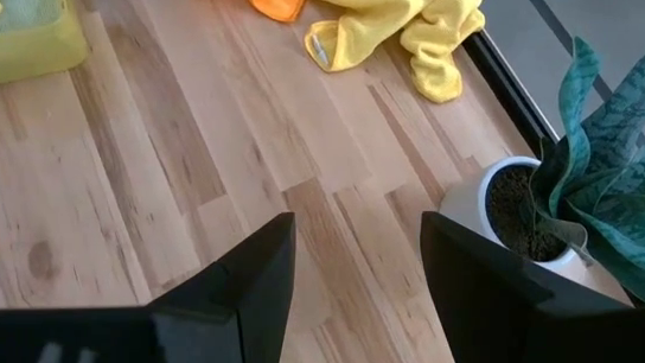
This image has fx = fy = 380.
### Are both of these false from the camera's view: 'the plant is right of the gripper' and 'the gripper is left of the plant'?
no

### After spinning the image half a turn, is the white pot at (463, 207) on the right-hand side?
no

